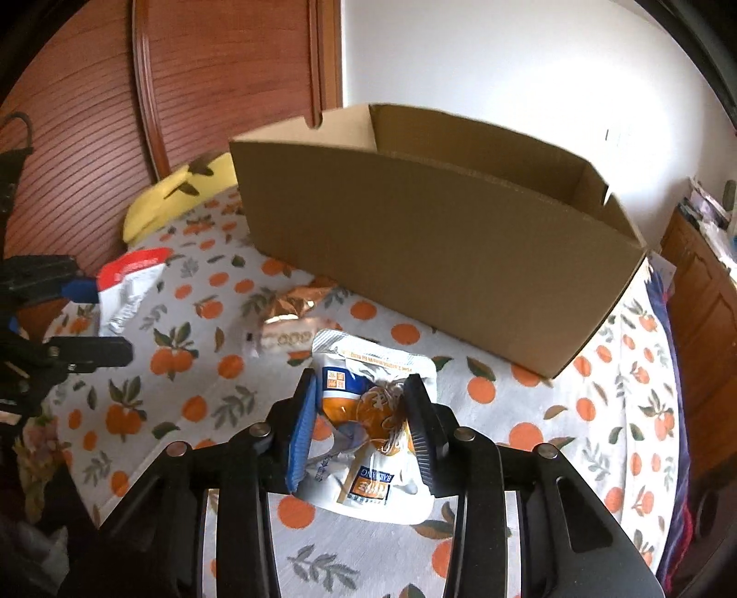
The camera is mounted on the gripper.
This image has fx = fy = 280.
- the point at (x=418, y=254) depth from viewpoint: 0.172 m.
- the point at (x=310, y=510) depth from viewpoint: 0.122 m.
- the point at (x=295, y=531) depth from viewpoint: 0.113 m.
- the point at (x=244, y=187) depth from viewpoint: 0.223 m.
